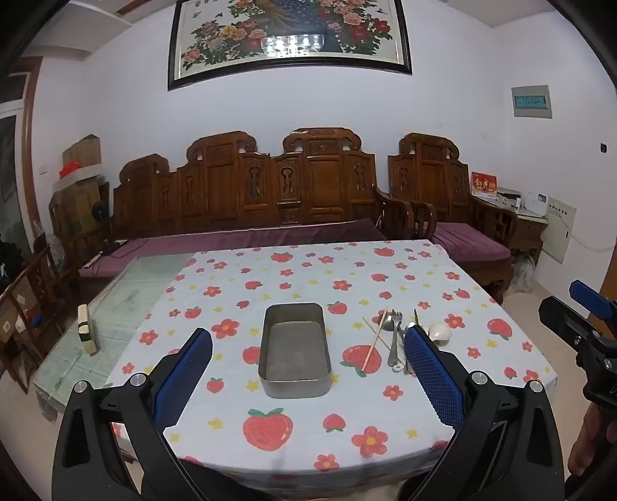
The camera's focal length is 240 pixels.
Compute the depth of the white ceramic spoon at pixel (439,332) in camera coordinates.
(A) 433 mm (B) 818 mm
(A)
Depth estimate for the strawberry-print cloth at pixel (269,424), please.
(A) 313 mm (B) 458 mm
(A)
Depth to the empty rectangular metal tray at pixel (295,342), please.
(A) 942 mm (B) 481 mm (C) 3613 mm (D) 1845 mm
(B)
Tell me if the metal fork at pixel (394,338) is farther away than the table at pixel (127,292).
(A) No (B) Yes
(A)
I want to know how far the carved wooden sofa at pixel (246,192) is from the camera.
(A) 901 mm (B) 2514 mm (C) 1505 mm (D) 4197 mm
(C)
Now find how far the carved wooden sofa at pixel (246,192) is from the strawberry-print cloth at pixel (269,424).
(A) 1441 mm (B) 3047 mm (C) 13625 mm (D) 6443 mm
(A)
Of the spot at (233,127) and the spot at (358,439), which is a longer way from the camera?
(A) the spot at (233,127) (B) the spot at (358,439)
(A)
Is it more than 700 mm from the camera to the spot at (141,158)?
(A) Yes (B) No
(A)
